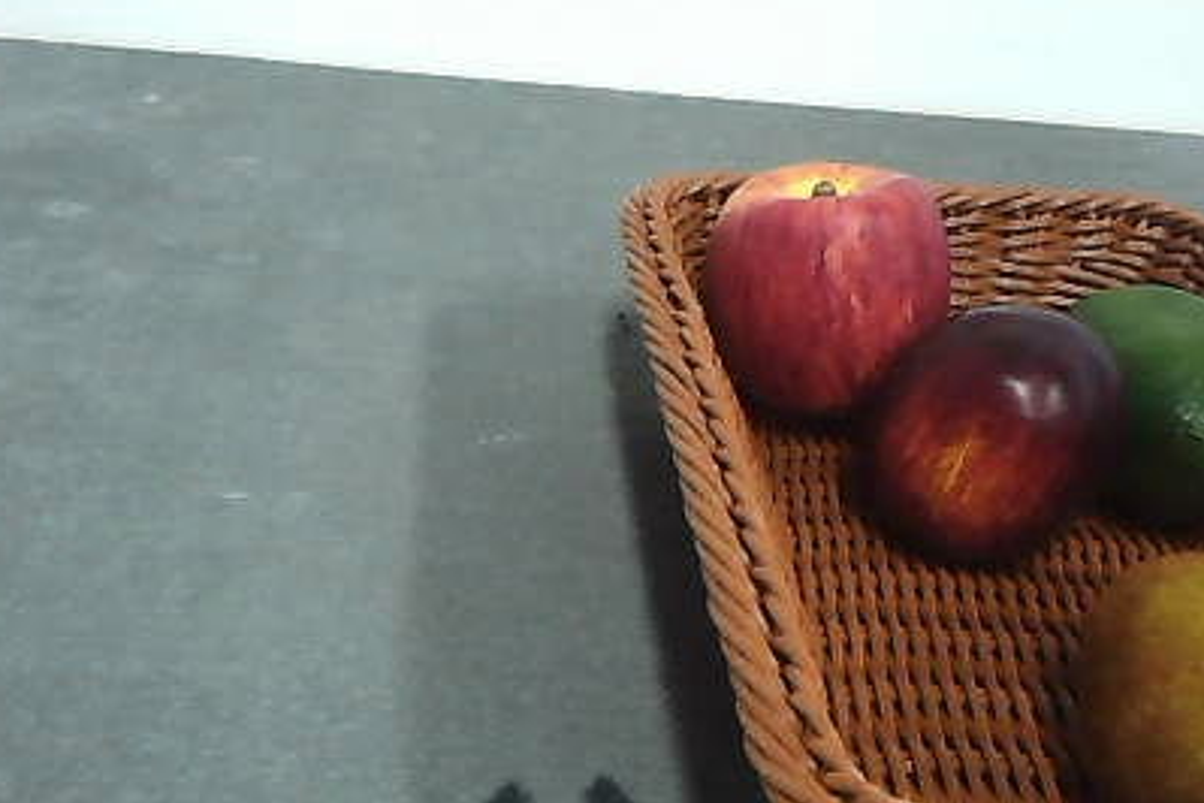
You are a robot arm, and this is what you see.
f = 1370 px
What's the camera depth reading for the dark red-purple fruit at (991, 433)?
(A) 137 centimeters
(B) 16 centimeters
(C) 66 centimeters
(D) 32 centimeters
(D) 32 centimeters
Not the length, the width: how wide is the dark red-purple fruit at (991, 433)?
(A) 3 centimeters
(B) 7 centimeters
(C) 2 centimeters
(B) 7 centimeters
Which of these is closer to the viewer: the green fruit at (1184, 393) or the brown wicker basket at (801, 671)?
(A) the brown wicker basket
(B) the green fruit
(A) the brown wicker basket
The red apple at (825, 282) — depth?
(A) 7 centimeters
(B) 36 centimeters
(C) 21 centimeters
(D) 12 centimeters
(B) 36 centimeters
